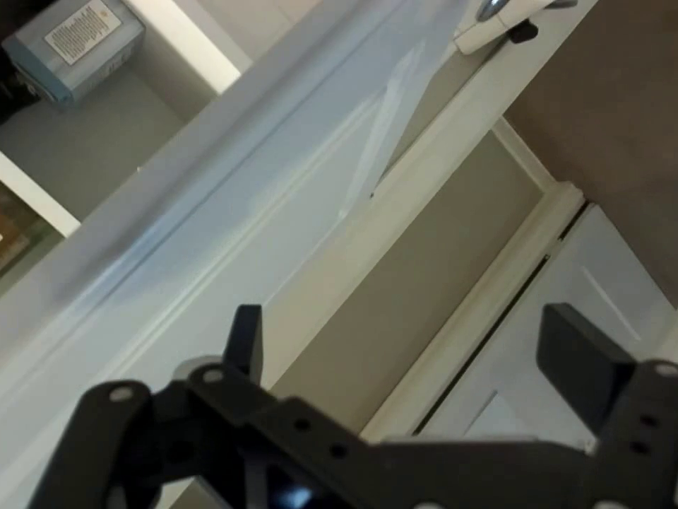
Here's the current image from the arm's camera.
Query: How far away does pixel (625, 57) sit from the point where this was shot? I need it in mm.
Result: 1947 millimeters
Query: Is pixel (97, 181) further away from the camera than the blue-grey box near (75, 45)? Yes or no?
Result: yes
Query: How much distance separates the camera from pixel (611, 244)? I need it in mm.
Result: 2599 millimeters
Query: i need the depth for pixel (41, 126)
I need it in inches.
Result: 27.8 inches
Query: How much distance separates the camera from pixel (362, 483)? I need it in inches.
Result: 3.0 inches
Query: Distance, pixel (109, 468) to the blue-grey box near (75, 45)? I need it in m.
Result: 0.603 meters
